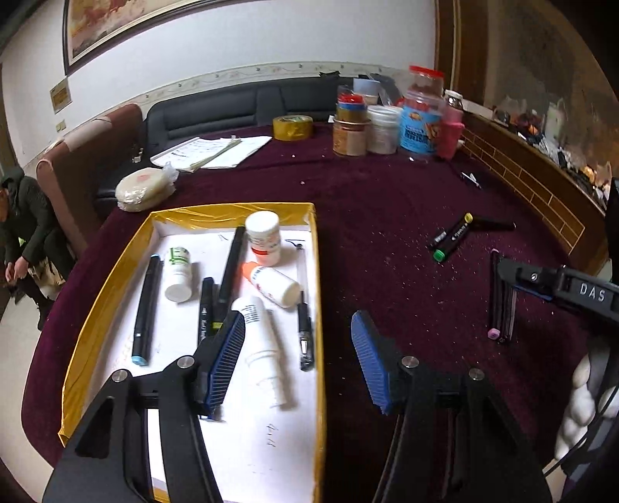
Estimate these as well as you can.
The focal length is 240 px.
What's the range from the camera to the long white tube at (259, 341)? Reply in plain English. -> Approximately 0.175 m.
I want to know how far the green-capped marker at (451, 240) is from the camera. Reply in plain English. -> Maybe 0.275 m.
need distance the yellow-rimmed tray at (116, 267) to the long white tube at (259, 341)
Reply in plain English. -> 0.191 m
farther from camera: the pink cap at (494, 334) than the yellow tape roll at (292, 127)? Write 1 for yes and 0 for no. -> 0
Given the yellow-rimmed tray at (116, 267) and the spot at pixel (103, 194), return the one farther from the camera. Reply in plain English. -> The spot at pixel (103, 194) lies farther out.
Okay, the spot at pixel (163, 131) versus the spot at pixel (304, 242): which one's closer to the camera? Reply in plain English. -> It's the spot at pixel (304, 242).
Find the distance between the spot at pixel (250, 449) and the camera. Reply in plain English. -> 0.133 m from the camera.
